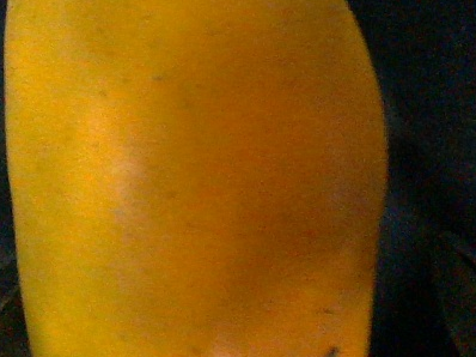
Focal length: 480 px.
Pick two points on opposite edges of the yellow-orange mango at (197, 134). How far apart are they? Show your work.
Actual size ≈ 5.7 cm
Opposite edges: (6, 134), (385, 134)
Apparent size = 385 − 6 = 379 px
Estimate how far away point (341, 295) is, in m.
0.067
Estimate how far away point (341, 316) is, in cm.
6.7
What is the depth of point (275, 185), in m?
0.061
